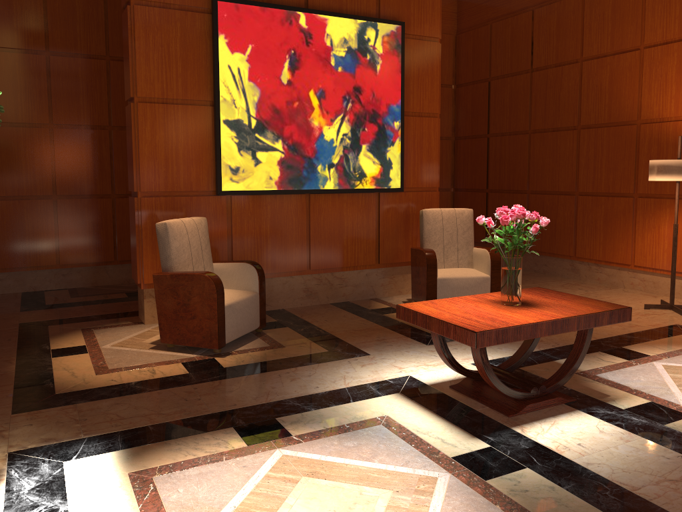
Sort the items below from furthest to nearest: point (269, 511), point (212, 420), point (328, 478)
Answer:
1. point (212, 420)
2. point (328, 478)
3. point (269, 511)

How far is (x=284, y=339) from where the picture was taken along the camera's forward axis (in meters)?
4.72

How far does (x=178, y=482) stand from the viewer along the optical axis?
2.53 meters

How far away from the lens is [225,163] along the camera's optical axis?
531 cm

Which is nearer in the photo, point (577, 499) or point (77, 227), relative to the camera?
point (577, 499)

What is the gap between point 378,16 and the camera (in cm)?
601

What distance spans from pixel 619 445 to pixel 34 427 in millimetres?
2958

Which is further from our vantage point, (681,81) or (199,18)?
(681,81)

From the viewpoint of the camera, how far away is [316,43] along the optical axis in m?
5.63

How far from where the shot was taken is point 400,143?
616 centimetres

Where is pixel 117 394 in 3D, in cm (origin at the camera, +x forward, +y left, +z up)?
(355, 134, -97)

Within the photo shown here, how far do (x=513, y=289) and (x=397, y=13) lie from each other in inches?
146

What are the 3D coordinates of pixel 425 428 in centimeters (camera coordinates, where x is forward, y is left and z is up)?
(305, -44, -101)

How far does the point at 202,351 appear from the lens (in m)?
4.42

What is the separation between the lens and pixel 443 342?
3.45 metres

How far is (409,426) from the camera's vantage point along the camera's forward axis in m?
3.08

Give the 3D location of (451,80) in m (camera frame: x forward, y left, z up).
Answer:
(9.14, -1.71, 2.35)

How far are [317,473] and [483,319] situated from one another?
46.7 inches

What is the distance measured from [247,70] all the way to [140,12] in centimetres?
99

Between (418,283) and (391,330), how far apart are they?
90cm

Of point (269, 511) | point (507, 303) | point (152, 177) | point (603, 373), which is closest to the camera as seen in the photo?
point (269, 511)

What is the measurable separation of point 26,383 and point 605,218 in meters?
6.09
